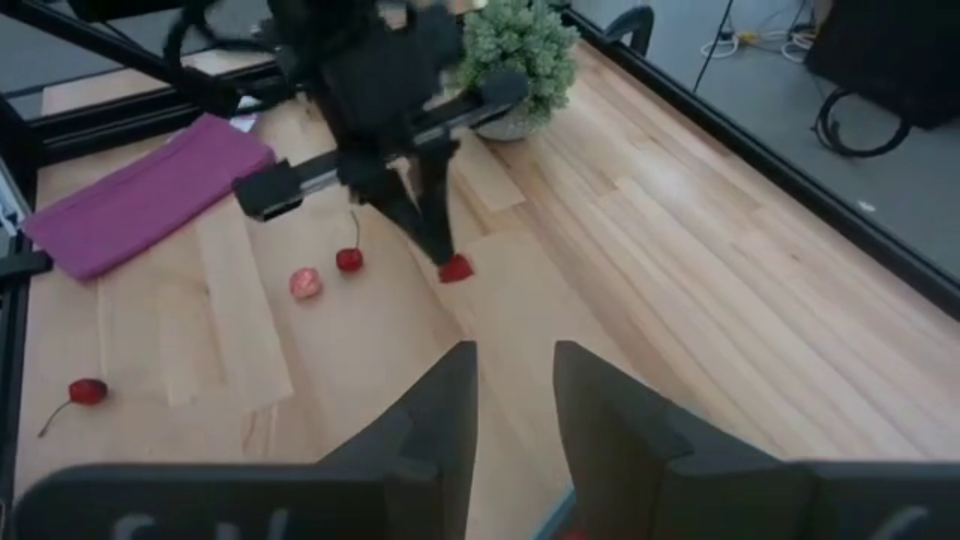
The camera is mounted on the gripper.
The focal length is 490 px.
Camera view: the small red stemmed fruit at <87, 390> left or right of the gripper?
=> left
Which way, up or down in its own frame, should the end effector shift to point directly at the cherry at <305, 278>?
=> down
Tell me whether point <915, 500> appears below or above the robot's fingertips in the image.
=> below
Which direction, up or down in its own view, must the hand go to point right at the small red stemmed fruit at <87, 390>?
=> down
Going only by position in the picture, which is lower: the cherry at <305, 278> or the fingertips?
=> the fingertips
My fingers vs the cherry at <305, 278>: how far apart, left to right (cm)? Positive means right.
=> -16.4
